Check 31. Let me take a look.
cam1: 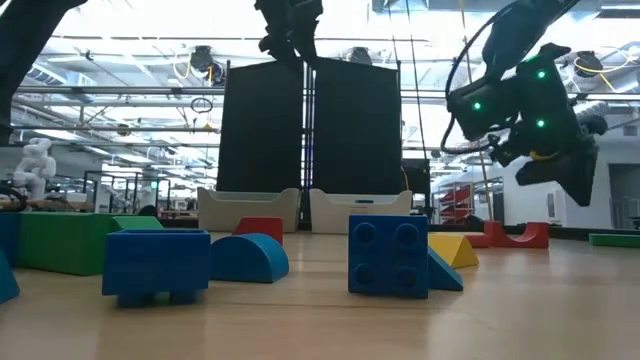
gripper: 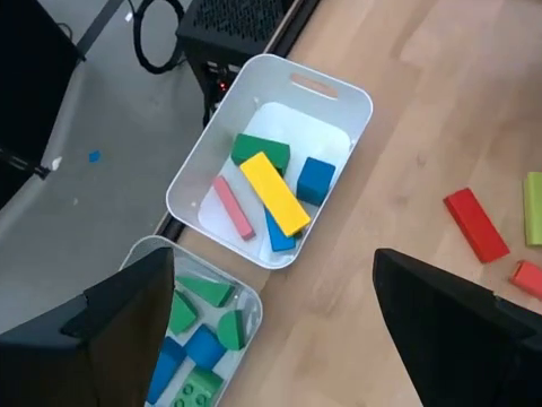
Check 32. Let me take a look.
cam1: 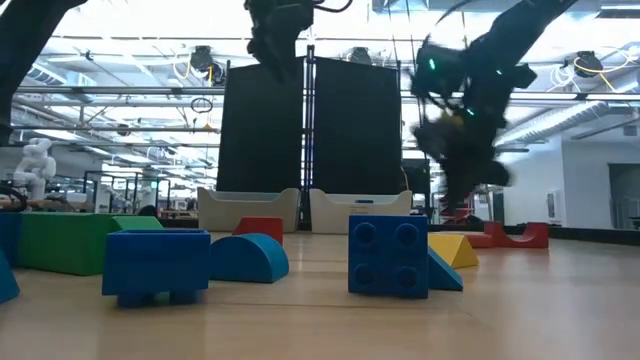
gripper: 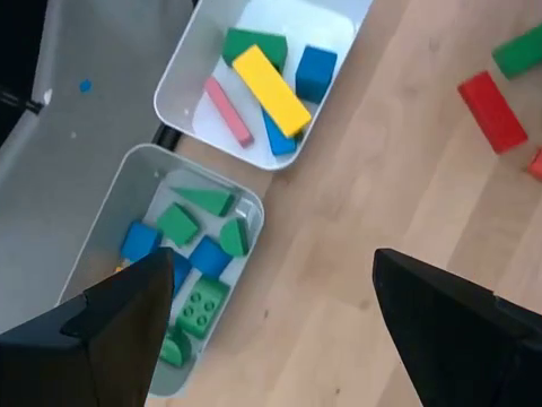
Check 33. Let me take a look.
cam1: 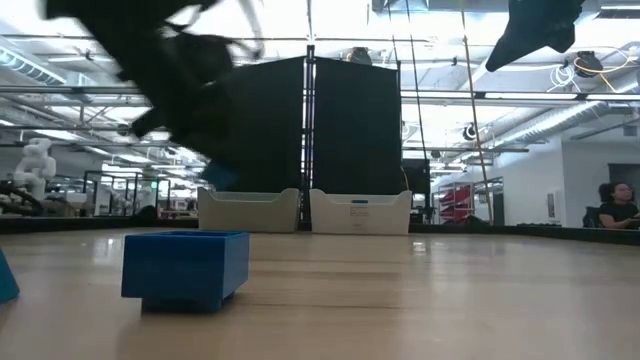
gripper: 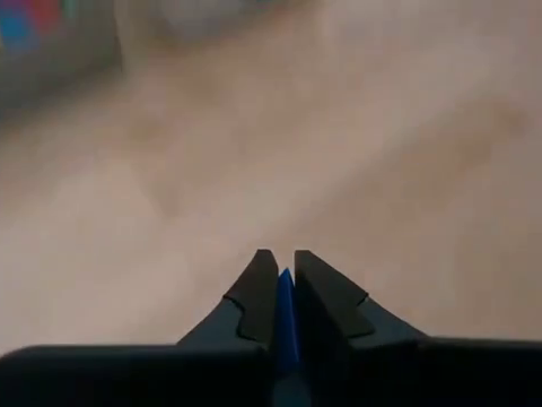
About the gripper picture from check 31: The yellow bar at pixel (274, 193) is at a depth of 37 cm.
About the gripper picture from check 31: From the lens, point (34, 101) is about 124 cm away.
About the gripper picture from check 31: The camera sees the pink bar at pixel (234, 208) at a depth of 39 cm.
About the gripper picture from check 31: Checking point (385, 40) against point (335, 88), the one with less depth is point (335, 88).
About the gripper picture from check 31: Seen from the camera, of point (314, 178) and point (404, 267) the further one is point (314, 178).
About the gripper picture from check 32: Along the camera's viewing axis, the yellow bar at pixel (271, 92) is 34 cm out.
